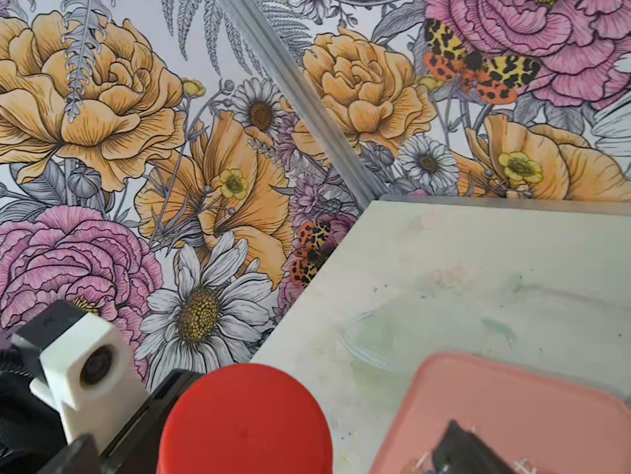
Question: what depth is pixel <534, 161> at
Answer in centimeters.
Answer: 61.6

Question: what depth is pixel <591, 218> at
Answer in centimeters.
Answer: 55.5

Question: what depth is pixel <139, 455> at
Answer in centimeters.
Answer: 20.4

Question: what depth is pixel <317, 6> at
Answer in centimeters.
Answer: 64.7

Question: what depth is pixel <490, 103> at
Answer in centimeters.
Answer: 58.9

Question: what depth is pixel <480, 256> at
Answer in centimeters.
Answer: 61.9

